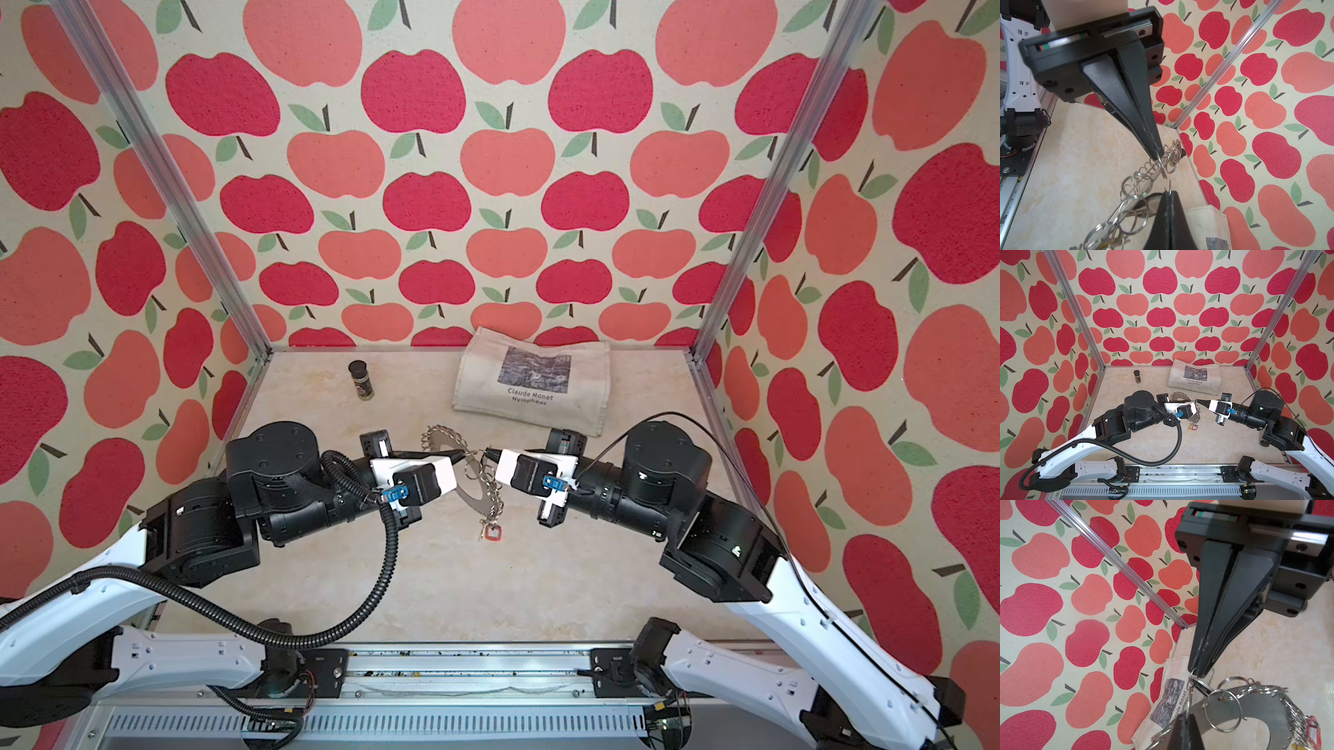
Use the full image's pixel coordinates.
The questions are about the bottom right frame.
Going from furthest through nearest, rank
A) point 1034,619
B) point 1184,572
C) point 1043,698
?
point 1184,572, point 1034,619, point 1043,698

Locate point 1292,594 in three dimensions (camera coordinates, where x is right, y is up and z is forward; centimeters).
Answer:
(9.4, 2.1, 11.5)

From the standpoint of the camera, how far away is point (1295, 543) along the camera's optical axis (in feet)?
0.289

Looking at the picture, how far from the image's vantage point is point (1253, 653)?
1.847 ft

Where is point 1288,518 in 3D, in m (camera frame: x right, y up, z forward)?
(0.068, 0.056, 0.087)

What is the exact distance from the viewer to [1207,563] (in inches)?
4.04

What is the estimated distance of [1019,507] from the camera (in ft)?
2.204

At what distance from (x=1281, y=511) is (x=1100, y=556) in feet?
2.824

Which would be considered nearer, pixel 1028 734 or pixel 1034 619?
pixel 1028 734

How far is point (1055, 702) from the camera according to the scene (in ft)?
1.957

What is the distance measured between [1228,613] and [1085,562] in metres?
0.822

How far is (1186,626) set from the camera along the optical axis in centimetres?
104.0

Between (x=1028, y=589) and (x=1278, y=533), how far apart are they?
769 mm

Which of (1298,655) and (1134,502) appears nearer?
(1298,655)

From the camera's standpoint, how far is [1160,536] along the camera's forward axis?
68.9 centimetres

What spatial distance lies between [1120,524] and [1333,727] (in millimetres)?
905

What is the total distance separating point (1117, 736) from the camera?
684 millimetres
